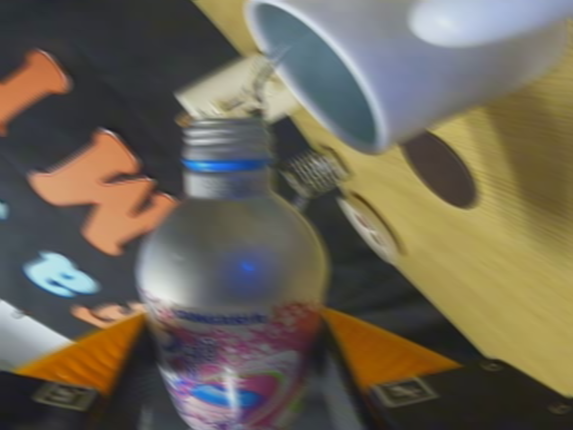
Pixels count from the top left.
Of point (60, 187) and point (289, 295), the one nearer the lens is point (289, 295).
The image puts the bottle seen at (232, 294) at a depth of 4 inches.
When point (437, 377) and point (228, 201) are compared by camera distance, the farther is point (228, 201).
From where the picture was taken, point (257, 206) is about 4 inches away.
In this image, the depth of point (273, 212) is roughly 4 inches.
